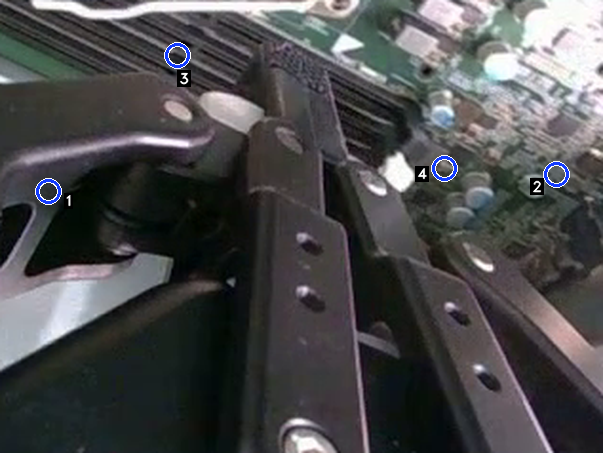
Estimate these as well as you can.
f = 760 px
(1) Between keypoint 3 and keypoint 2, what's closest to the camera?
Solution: keypoint 3
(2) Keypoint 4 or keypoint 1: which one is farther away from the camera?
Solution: keypoint 4
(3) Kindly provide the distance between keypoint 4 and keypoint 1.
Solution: ~6.1 in
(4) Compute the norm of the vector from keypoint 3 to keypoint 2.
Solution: ~4.6 in
